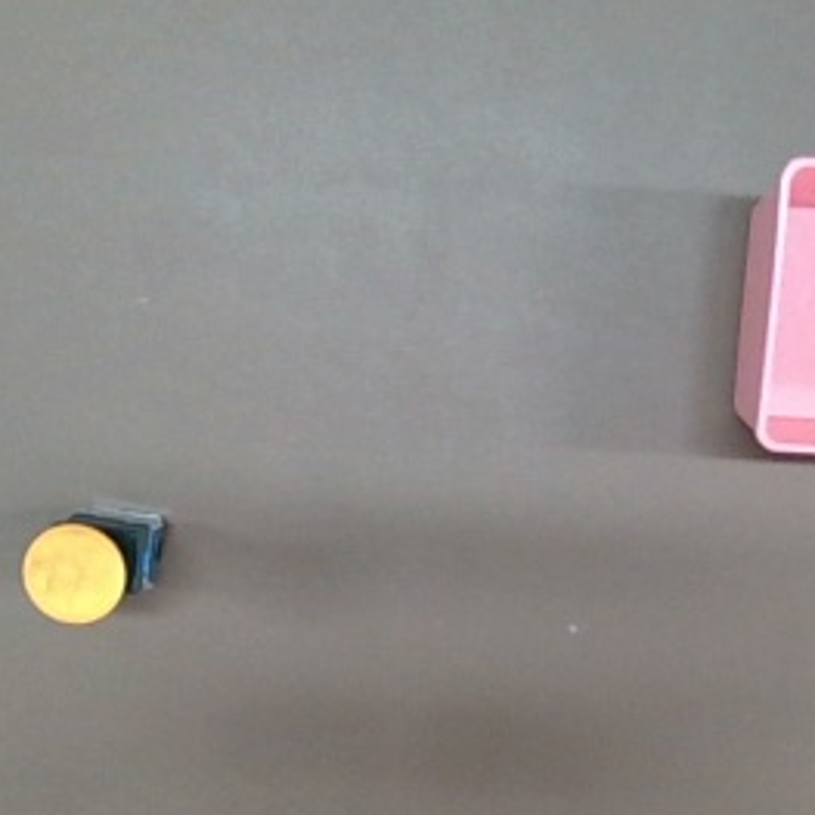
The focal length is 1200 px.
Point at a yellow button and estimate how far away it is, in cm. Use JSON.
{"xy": [72, 571], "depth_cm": 45.6}
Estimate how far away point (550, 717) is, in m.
0.551
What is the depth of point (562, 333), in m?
0.519
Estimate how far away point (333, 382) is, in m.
0.521
